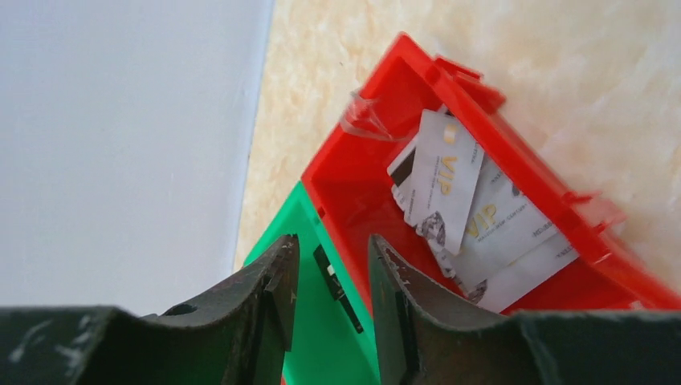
The spot at [55, 271] is how far from the camera? Report lengths in inches. 15.4 inches.
At what distance from the camera does the spot at [607, 367] appear? Report lengths in inches. 1.2 inches.
how far away is the spot at [600, 255] from the spot at [196, 38]
Report lengths in inches. 16.9 inches.
Is distance camera to the spot at [397, 135] smaller than 12 inches? Yes.
Assess if the spot at [315, 63] is at a larger distance from the camera than the spot at [600, 255]. Yes.
